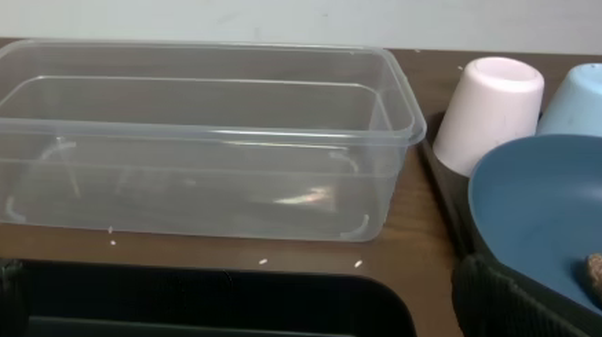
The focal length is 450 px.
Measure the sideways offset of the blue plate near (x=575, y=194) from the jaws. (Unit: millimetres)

245 millimetres right.

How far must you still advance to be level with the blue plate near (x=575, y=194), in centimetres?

20.0 centimetres along the approach axis.

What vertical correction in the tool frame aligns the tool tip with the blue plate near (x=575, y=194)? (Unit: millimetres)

The gripper should go 120 millimetres down.

